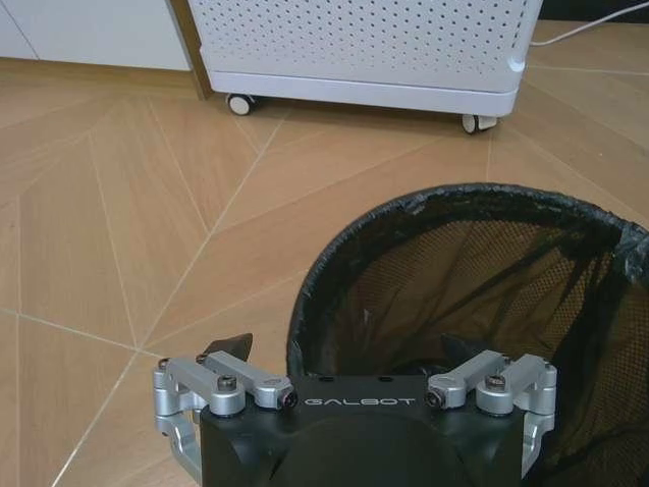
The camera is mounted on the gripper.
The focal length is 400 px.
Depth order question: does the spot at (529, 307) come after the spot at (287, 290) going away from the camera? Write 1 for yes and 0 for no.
0
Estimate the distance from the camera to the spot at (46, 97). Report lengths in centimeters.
94.5
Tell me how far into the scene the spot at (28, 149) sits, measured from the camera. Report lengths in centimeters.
82.0
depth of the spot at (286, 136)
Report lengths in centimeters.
76.6
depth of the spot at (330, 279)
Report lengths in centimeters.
26.0
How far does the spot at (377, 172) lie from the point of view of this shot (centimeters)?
67.8
